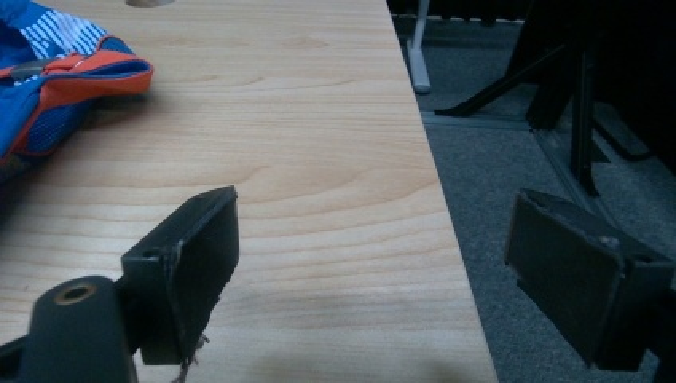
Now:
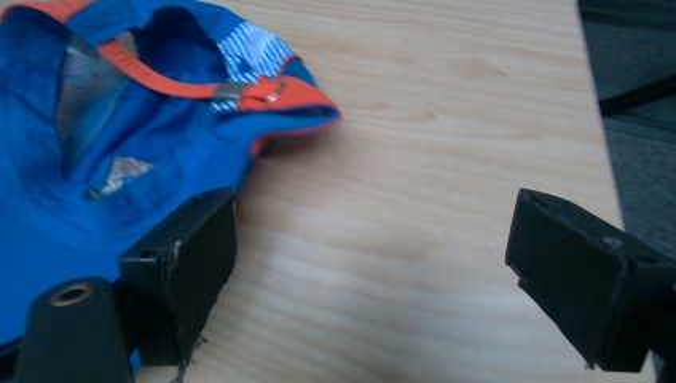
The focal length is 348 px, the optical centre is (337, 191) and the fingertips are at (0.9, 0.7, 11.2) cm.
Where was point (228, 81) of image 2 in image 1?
[32, 61]
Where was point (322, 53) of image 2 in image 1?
[156, 46]
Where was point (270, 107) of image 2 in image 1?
[75, 71]
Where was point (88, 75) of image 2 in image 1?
out of view
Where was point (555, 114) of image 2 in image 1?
[370, 65]
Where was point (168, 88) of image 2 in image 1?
out of view
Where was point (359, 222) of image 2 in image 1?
[186, 164]
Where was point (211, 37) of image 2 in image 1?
[13, 26]
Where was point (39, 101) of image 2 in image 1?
out of view
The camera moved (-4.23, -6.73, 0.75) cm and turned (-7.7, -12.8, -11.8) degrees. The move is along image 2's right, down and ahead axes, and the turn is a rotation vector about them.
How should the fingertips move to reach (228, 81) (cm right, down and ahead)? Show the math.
In image 1: (32, 61)
Lens distortion: small
Corrected for the turn = (32, 61) rotated by (7.7, 12.8, 11.8) degrees = (167, -21)
Parallax in y = -21 - 81 = -102 px
Pixels from centre = -21 - 191 = -212 px
Depth = (focal length * move down - pixels from centre * move ahead) / parallax = (348 * (-6.73) - (-212) * 0.75) / (-102) = (-2342.04 - (-159)) / (-102) = -2183.04 / (-102) = 21.4 cm
Right of the camera = (x - centre x) * depth / focal length = (228 - 337) * 21.4 / 348 = -6.7 cm
Down from the camera = (y - centre y) * depth / focal length = (81 - 191) * 21.4 / 348 = -6.8 cm
From the fingertips = (right, down, depth) - fingertips = (-6.7, -6.8, 21.4) - (0.9, 0.7, 11.2) = (-7.6, -7.5, 10.2) cm
If I closed now, would that point be between the fingertips? no
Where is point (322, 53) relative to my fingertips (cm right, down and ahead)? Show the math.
In image 1: (156, 46)
Lens distortion: small
Corrected for the turn = (156, 46) rotated by (7.7, 12.8, 11.8) degrees = (273, -25)
Parallax in y = -25 - 53 = -78 px
Pixels from centre = -25 - 191 = -216 px
Depth = (focal length * move down - pixels from centre * move ahead) / parallax = (348 * (-6.73) - (-216) * 0.75) / (-78) = (-2342.04 - (-162)) / (-78) = -2180.04 / (-78) = 27.9 cm
Right of the camera = (x - centre x) * depth / focal length = (322 - 337) * 27.9 / 348 = -1.2 cm
Down from the camera = (y - centre y) * depth / focal length = (53 - 191) * 27.9 / 348 = -11.1 cm
From the fingertips = (right, down, depth) - fingertips = (-1.2, -11.1, 27.9) - (0.9, 0.7, 11.2) = (-2.1, -11.8, 16.7) cm
If I closed now, would that point be between the fingertips? no
